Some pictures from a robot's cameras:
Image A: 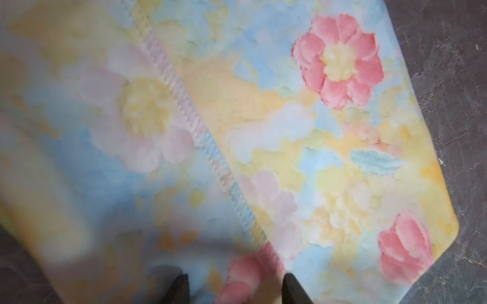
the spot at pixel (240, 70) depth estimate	102 mm
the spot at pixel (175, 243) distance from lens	91 mm
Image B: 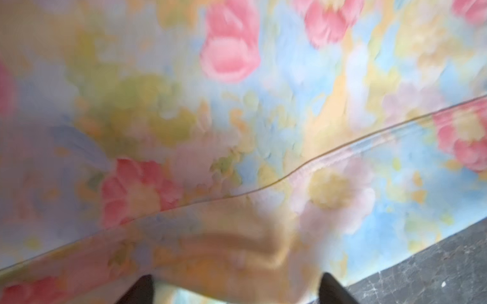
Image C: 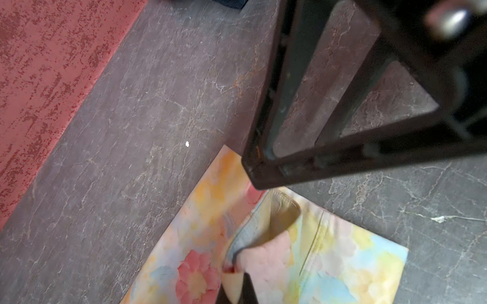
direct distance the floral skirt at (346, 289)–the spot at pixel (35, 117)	536 mm
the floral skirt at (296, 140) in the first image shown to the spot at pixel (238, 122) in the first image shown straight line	31 mm
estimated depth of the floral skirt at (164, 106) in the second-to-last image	100 mm
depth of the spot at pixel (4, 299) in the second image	94 mm
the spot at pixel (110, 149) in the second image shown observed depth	101 mm
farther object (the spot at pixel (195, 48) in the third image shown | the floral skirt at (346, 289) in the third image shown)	The spot at pixel (195, 48) in the third image shown
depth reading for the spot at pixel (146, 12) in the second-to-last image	92 mm
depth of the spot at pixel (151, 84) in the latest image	340 mm
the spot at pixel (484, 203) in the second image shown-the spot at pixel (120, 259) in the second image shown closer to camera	The spot at pixel (120, 259) in the second image shown
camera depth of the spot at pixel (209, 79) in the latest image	294 mm
